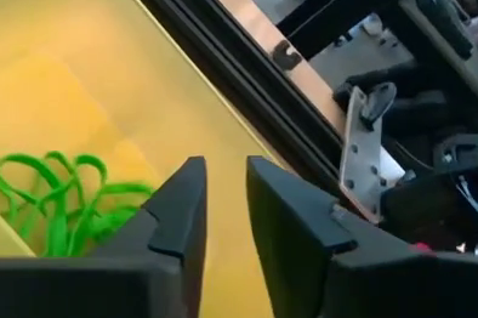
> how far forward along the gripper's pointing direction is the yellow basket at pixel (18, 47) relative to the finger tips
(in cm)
The axial distance from the jaws to the yellow basket is 12.0 cm.
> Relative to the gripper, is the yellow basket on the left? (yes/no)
yes
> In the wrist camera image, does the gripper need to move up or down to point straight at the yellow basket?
Pointing the TCP at the yellow basket means moving it in the image up.
